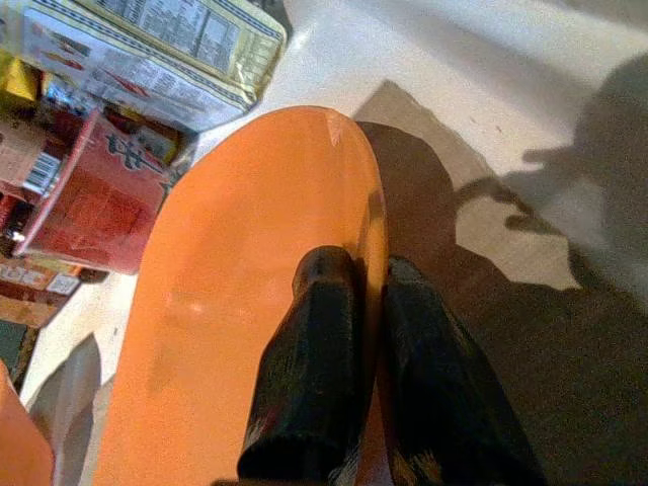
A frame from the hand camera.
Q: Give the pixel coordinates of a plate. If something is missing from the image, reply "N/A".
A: 232,304
